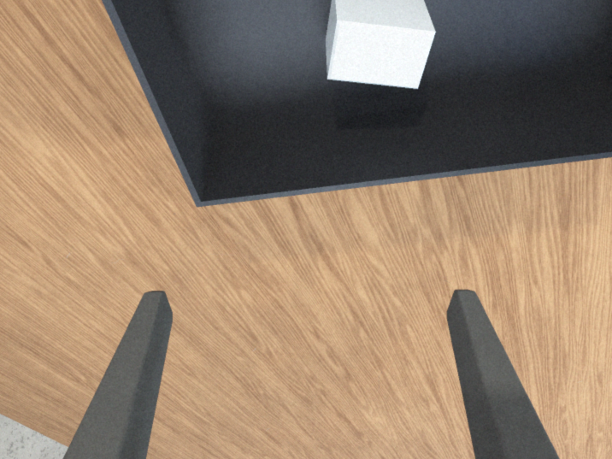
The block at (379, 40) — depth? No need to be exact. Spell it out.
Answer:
Two hundred twenty-four millimetres.
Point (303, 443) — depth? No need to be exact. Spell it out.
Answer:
Seven hundred eight millimetres.
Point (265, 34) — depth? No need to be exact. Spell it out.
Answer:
Two hundred sixty-five millimetres.
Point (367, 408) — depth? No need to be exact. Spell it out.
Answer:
Six hundred twenty-three millimetres.
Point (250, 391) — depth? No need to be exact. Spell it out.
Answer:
Five hundred eighty-seven millimetres.
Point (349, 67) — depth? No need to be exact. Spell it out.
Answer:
Two hundred thirty-three millimetres.
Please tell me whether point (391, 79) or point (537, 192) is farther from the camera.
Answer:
Point (537, 192).
